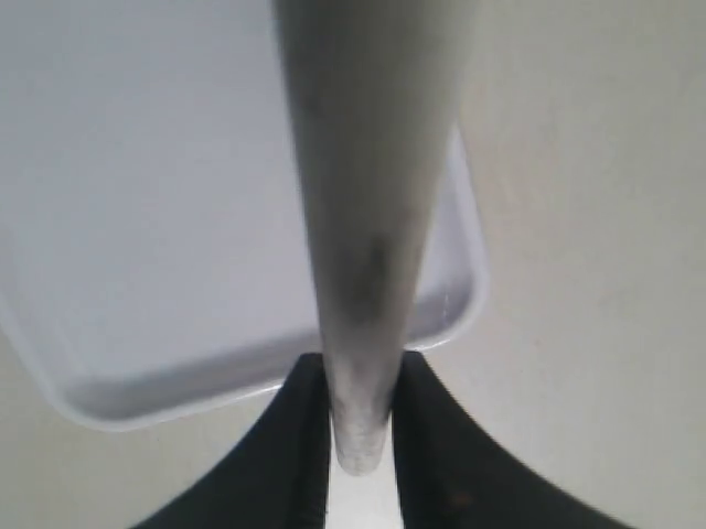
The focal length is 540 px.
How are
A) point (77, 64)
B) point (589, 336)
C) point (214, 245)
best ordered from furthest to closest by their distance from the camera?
1. point (589, 336)
2. point (214, 245)
3. point (77, 64)

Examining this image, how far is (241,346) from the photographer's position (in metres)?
0.242

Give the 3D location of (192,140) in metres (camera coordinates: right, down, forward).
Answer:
(-0.061, -0.039, 0.209)

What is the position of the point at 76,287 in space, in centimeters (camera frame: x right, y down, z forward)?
(-11.4, 1.8, 22.6)

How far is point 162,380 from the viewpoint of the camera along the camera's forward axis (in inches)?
9.63

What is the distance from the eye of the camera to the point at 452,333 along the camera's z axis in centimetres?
24.1

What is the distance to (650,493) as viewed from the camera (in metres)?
0.297

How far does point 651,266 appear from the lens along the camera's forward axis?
24.4 cm

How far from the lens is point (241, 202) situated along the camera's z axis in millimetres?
219

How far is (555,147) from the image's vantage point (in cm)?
22.1

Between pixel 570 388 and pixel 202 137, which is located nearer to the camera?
pixel 202 137

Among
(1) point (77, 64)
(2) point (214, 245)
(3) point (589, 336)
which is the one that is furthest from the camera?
(3) point (589, 336)

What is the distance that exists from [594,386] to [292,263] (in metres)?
0.159

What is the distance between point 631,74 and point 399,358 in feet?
0.553

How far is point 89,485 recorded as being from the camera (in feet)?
0.860

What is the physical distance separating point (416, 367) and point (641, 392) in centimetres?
21.6

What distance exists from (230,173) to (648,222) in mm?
178

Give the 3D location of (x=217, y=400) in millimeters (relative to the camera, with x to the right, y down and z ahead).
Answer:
(-61, 72, 249)

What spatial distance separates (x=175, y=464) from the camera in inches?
10.30

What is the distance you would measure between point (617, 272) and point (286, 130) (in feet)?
0.517

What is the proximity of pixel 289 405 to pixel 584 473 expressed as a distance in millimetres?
253

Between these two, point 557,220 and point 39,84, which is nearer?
point 39,84
